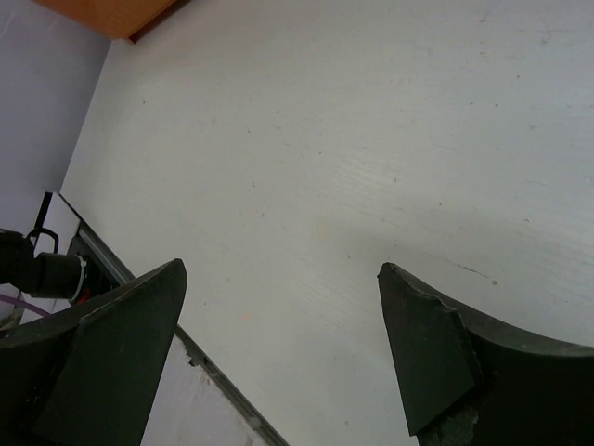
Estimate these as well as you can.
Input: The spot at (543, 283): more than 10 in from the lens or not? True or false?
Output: false
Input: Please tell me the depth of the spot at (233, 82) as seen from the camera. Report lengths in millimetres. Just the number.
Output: 377
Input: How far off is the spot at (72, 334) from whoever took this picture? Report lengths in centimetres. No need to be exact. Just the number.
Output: 8
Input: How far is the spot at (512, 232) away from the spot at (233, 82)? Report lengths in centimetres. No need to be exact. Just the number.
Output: 30
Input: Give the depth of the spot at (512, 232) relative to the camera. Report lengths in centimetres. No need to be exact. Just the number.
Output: 18
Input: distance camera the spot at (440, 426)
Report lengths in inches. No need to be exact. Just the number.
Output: 3
